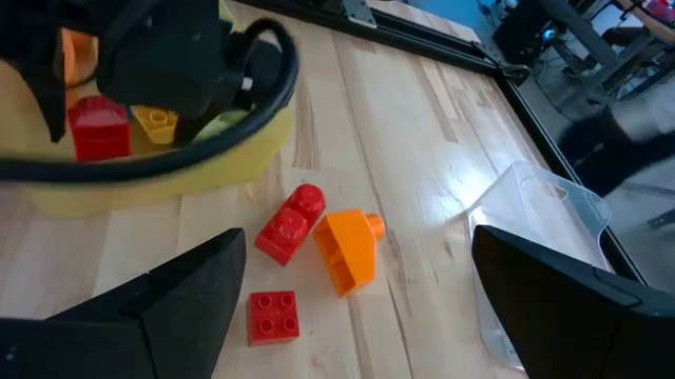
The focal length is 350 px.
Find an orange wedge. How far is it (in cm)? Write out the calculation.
Position in the image: (348, 251)
Opposite edges: (341, 212), (370, 281)
Size in the image = √((370 − 341)² + (281 − 212)²) = 75 px
True size ≈ 6.1 cm
Depth = focal length × true size / size in the image = 350 × 6.1 / 75 = 28.5 cm
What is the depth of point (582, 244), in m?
0.464
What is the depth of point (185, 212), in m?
0.271
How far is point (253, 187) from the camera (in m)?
0.309
